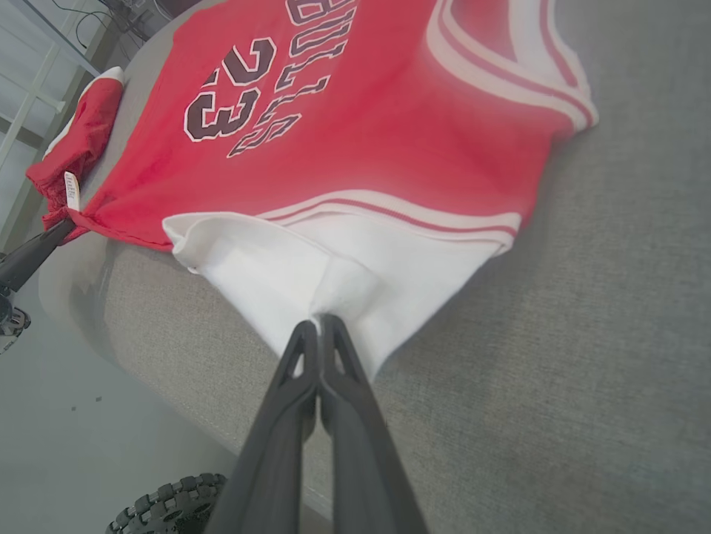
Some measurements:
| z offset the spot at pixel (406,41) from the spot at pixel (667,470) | 0.084 m |
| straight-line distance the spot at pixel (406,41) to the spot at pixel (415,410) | 0.194 m |
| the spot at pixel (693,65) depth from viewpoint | 0.151 m |
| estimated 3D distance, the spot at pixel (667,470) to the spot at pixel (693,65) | 0.152 m |
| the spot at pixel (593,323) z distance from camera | 0.141 m |
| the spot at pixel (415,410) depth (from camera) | 0.161 m |
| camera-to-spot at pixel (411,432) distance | 0.160 m |
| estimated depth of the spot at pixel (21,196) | 1.408 m |
